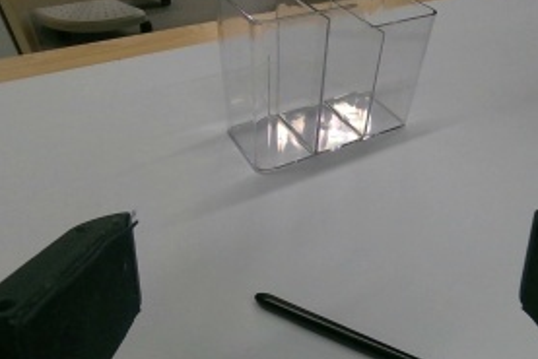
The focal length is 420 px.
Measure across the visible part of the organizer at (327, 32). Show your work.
Actual size ≈ 13.0 cm
Edge pixels: (225, 78), (422, 56)
Apparent size = √((422 - 225)² + (78 - 56)²) = 198 px
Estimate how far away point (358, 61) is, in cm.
25.3
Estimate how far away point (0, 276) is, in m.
0.22
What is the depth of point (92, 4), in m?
1.72
